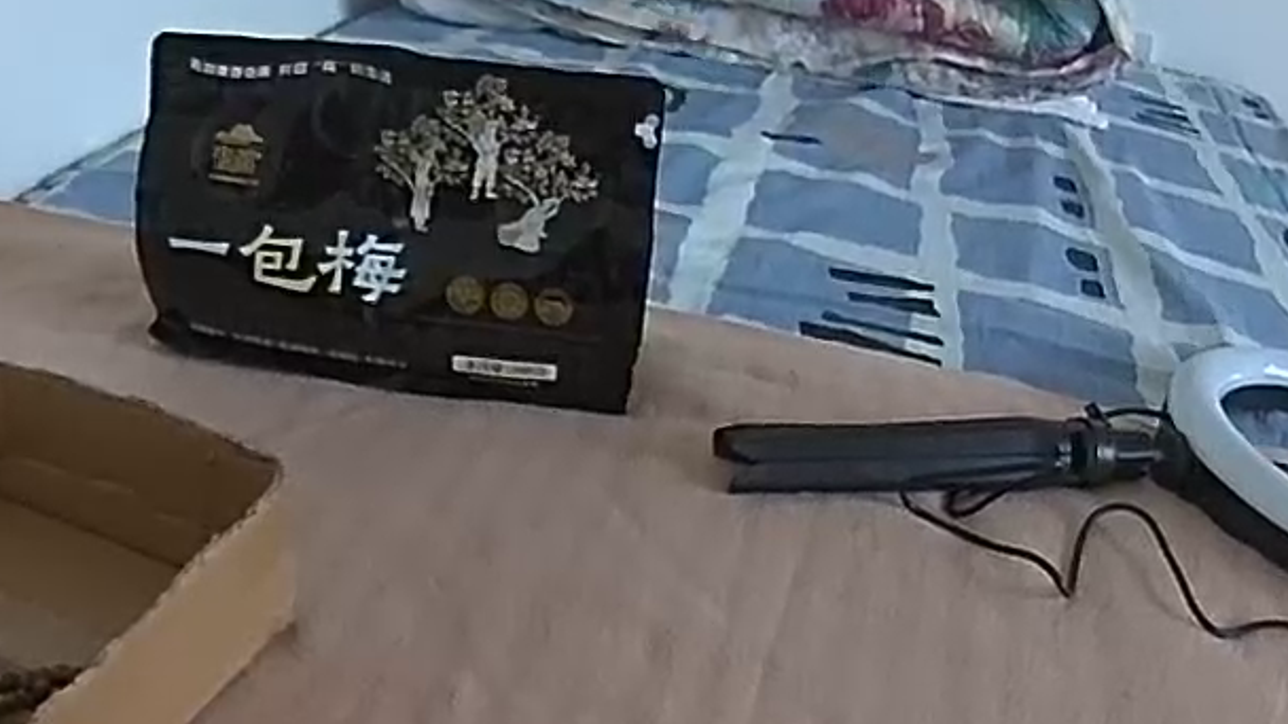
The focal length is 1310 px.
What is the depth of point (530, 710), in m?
0.425
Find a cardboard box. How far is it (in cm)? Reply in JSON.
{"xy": [64, 521], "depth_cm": 49.1}
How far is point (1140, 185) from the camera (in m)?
0.945
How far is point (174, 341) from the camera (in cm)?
61.1
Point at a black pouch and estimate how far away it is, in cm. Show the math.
Location: (346, 206)
Endpoints: (376, 382), (413, 52)
Span in the image = √((413 - 376)² + (382 - 52)²) = 332 px
Physical span ≈ 14.9 cm
Depth = focal length × physical span / span in the image = 1310 × 14.9 / 332 = 58.8 cm
